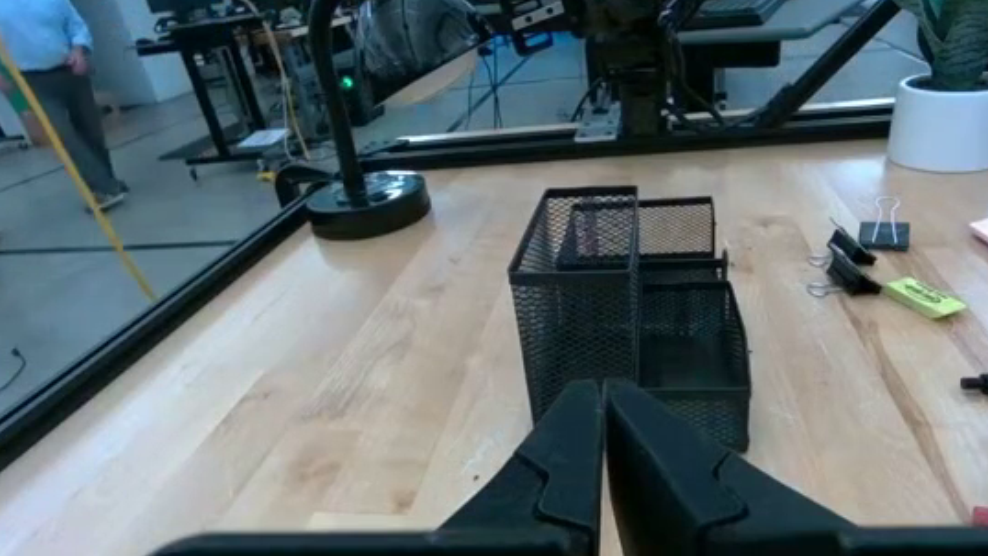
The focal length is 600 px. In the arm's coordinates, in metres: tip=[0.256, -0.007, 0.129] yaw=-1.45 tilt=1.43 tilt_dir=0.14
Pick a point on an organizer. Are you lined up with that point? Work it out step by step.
Organizer: pixel (636, 316)
Going straight down, the gripper lands: below the picture
Gap right in the picture ≈ 0.025 m
Gap up in the picture ≈ 0.141 m
Picture right, in the arm's axes = (cos(yaw), sin(yaw)) = (cos(-1.45), sin(-1.45)) = (0.121, -0.993)
Picture up, in the arm's axes = (-sin(yaw), cos(yaw)) = (0.993, 0.121)
Move = gap right × picture right + gap up × picture up = 0.025 × (0.121, -0.993) + 0.141 × (0.993, 0.121) = (0.143, -0.008) m
Target = tip + move = (0.256, -0.007) + (0.143, -0.008) = (0.399, -0.015) m
Length of the move = √(0.143² + (-0.008)²) = 0.143 m
Lined up (within 0.02 m)? 0.143 ≥ 0.02, so no
